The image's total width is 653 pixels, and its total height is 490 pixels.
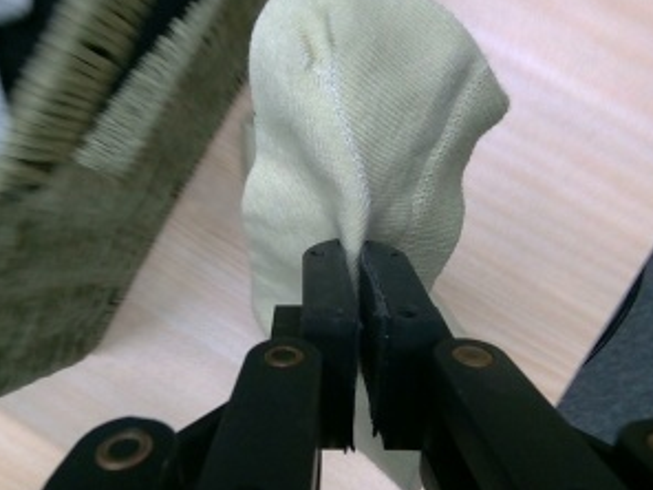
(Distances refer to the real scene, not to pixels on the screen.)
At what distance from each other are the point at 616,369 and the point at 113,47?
1.038m

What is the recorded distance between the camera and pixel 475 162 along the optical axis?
0.218 m

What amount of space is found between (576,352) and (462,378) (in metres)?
0.186

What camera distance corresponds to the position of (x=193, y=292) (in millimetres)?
225

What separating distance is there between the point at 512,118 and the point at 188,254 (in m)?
0.160

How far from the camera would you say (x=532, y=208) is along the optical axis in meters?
0.218

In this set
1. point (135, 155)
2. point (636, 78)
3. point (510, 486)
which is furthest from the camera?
point (636, 78)

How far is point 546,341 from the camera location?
220 mm

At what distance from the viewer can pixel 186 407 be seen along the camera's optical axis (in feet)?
0.746

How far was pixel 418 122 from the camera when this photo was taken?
0.274ft

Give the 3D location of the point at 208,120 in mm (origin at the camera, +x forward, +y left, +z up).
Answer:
(200, 50, 52)

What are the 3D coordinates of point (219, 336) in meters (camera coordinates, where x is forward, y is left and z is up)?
(0.225, 0.051, -0.043)

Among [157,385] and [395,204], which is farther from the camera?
[157,385]

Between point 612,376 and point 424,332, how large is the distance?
40.27 inches

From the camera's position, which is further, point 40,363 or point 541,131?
point 541,131

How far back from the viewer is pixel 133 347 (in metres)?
0.227

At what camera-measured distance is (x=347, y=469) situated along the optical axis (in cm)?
22.5

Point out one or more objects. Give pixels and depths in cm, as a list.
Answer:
- cream sock (360, 142): 8.2 cm
